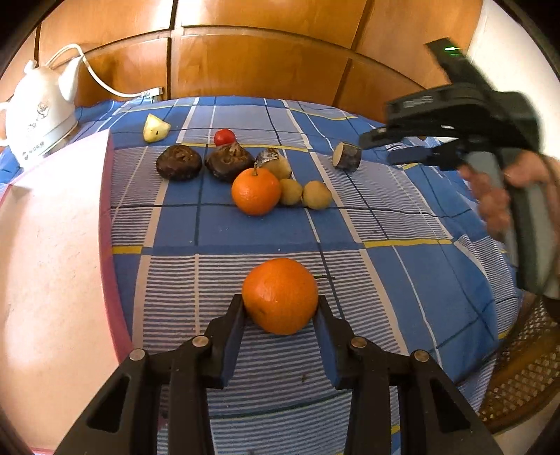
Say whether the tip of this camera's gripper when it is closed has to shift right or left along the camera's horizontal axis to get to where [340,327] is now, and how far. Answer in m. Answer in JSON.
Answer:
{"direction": "right", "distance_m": 0.027}

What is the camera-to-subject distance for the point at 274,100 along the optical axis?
35.9 cm

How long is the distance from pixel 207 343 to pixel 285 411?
65 millimetres

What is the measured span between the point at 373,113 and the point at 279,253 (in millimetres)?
540

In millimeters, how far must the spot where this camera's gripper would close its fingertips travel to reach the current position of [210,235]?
70

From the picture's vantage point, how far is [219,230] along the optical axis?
6.30 inches

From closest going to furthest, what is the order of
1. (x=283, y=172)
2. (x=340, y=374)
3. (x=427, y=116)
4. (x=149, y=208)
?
1. (x=340, y=374)
2. (x=427, y=116)
3. (x=149, y=208)
4. (x=283, y=172)

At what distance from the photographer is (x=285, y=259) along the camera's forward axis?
0.12 m

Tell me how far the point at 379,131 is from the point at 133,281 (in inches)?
9.21

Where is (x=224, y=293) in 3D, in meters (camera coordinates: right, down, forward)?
(-0.034, 0.031, 0.130)

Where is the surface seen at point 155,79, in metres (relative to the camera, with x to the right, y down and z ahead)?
(-0.257, -0.344, 0.293)

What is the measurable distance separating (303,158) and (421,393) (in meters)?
0.26

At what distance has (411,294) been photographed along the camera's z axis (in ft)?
0.52

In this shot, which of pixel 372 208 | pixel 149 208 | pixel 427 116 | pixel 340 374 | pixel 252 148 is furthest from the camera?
pixel 252 148

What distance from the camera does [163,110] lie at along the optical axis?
11.17 inches

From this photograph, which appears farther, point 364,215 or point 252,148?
point 252,148

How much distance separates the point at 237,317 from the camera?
95 millimetres

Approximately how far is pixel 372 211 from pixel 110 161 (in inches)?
11.44

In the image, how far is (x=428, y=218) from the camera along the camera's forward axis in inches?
9.45

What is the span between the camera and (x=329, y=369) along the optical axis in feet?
0.23

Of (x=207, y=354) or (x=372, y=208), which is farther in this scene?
(x=372, y=208)

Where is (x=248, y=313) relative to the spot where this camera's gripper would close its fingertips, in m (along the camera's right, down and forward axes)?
(-0.016, 0.002, -0.020)

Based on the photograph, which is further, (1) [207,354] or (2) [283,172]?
(2) [283,172]

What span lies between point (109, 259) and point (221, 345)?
101mm

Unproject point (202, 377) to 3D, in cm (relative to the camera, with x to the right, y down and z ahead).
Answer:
(-2.6, 4.6, 6.0)

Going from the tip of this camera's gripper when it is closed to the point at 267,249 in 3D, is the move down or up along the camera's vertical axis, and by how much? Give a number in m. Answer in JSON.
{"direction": "up", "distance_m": 0.031}

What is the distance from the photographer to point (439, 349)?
12.8 cm
